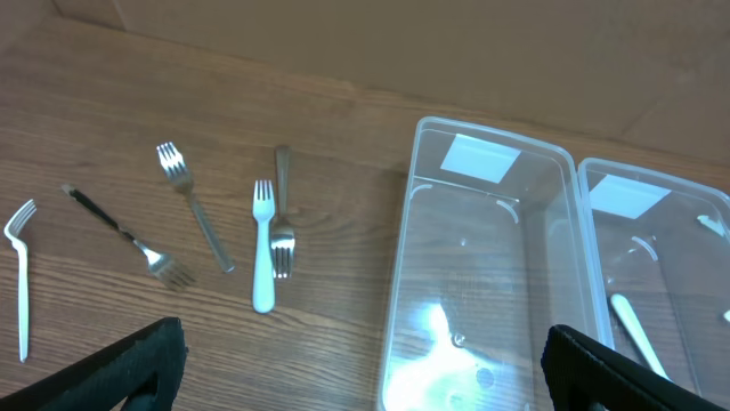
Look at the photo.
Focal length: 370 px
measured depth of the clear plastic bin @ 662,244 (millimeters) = 496
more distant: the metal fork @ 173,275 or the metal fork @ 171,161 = metal fork @ 171,161
